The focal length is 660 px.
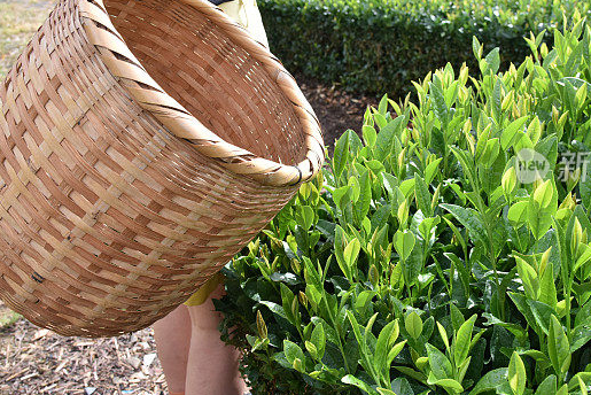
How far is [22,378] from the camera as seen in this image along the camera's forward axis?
9.22 ft

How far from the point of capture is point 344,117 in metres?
5.58

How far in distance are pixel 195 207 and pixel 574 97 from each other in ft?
3.21

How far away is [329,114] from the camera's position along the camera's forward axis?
5.69 meters

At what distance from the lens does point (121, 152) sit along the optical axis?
1.08 metres

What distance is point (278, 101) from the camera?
61.2 inches

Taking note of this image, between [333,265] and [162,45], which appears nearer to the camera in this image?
[333,265]

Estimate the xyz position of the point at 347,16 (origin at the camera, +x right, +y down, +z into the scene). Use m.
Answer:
(0.41, -1.44, 5.22)

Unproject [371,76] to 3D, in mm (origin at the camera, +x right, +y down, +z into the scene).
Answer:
(618, -988, 5351)

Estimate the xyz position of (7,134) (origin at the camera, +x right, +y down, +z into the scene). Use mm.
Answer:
(-520, -114, 1207)

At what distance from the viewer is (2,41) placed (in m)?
7.92

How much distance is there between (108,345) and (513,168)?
7.65 ft

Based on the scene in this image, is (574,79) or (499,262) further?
(574,79)

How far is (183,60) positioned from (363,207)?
0.65 meters

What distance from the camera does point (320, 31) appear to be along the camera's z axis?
5.70 metres

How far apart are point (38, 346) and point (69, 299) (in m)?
1.98

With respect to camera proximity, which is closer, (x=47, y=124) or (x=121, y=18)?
(x=47, y=124)

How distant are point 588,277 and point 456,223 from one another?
1.17ft

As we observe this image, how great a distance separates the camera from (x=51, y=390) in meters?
2.74

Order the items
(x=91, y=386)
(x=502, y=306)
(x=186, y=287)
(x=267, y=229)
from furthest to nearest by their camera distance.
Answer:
(x=91, y=386)
(x=267, y=229)
(x=186, y=287)
(x=502, y=306)

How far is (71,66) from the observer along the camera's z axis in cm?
112

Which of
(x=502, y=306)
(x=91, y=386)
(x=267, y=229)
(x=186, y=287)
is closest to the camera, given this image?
(x=502, y=306)

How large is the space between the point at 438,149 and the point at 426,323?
24.6 inches
